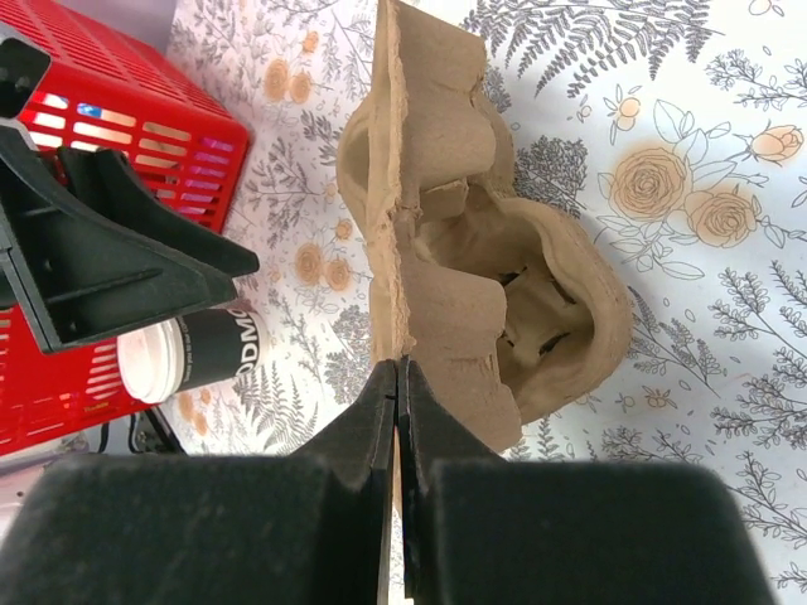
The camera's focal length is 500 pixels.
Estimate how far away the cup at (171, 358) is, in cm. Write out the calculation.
Actual size ≈ 13.5 cm
Opposite edges: (121, 375), (265, 327)
Size in the image = √((265 - 121)² + (375 - 327)²) = 152 px
Distance from the camera = focal length × actual size / size in the image = 500 × 13.5 / 152 = 44.4 cm
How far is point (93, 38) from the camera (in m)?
0.462
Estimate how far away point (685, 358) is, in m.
0.258
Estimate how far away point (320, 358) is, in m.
0.447
